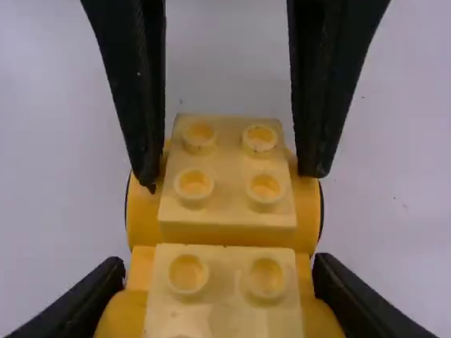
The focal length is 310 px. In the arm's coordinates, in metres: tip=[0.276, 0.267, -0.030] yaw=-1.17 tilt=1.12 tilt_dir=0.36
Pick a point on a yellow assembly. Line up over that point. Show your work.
Yellow assembly: at (229, 211)
Where the gripper would land: (222, 273)
Gap right in the picture ≈ -0.001 m
Gap up in the picture ≈ 0.004 m
Picture right, in the arm's axes = (cos(yaw), sin(yaw)) = (cos(-1.17), sin(-1.17)) = (0.390, -0.921)
Picture up, in the arm's axes = (-sin(yaw), cos(yaw)) = (0.921, 0.390)
Move = gap right × picture right + gap up × picture up = -0.001 × (0.390, -0.921) + 0.004 × (0.921, 0.390) = (0.003, 0.002) m
New position = tip + move = (0.276, 0.267) + (0.003, 0.002) = (0.279, 0.269) m
Length of the move = √(0.003² + 0.002²) = 0.004 m
Lined up to begin with (within 0.02 m)? 0.004 < 0.02, so yes
